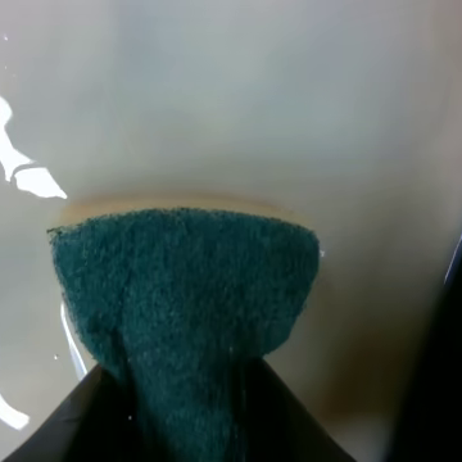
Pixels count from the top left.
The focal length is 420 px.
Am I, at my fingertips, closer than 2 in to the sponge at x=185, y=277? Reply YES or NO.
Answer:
YES
